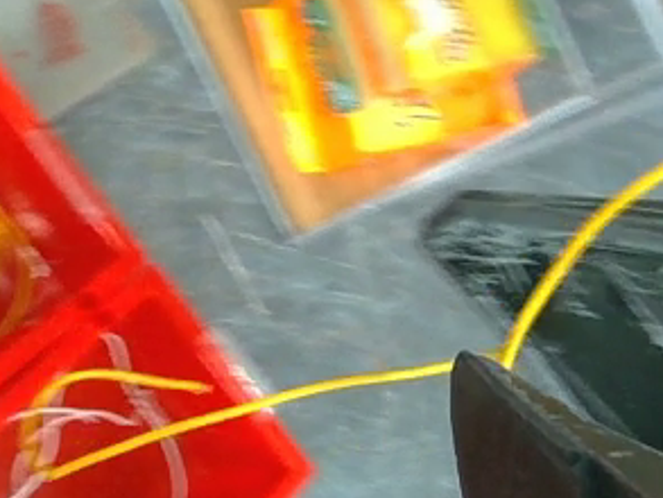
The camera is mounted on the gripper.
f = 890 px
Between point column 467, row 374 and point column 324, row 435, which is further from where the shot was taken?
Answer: point column 324, row 435
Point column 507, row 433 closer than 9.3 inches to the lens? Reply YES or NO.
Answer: YES
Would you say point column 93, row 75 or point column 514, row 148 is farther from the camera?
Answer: point column 514, row 148
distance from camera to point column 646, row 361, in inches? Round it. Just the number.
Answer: 7
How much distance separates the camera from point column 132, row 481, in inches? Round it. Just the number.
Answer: 16
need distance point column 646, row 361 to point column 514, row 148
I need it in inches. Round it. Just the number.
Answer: 19
